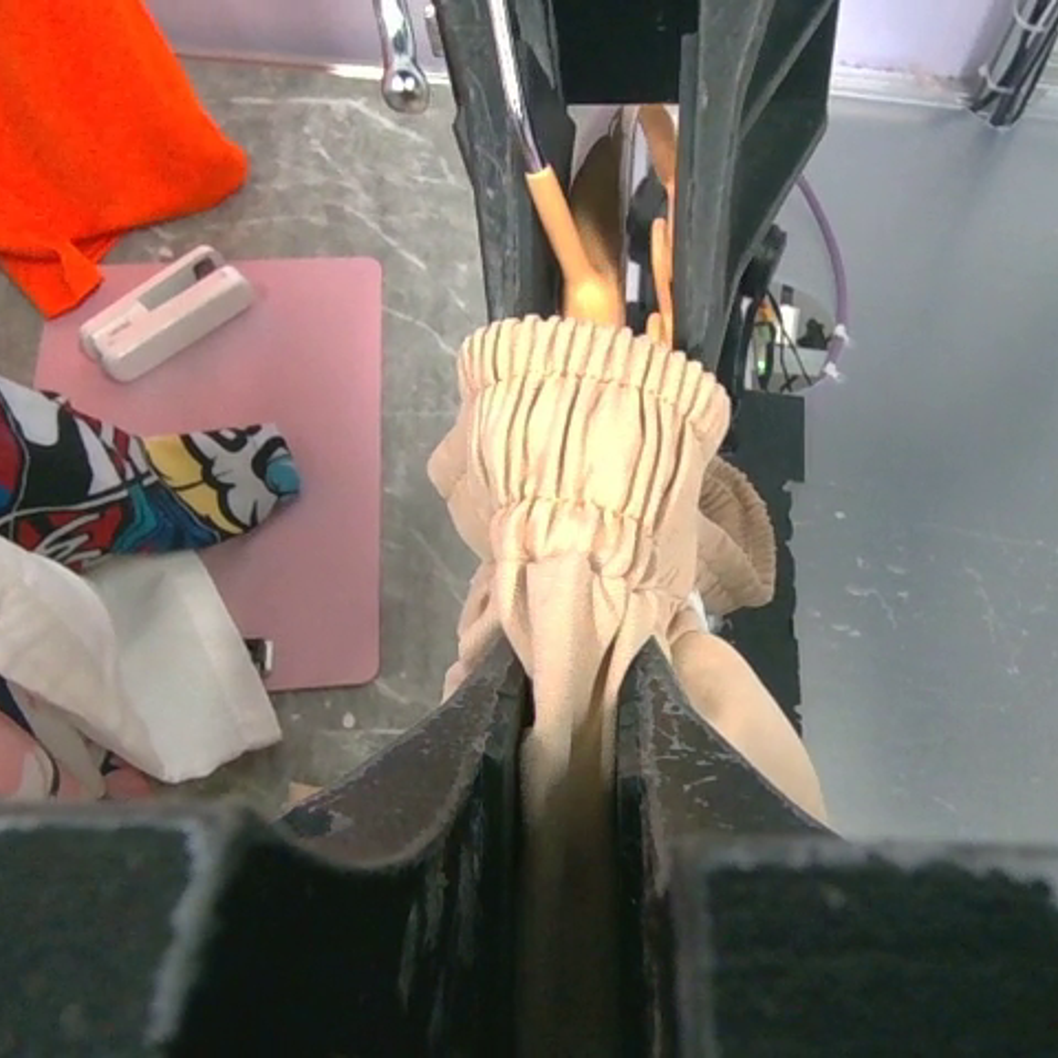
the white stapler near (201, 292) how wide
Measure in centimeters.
4.9 centimeters
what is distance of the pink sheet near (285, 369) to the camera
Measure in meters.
0.617 meters
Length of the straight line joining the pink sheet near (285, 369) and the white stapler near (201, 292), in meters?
0.071 meters
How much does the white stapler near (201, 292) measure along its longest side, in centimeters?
10.3 centimeters
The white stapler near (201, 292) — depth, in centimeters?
60.8 centimeters
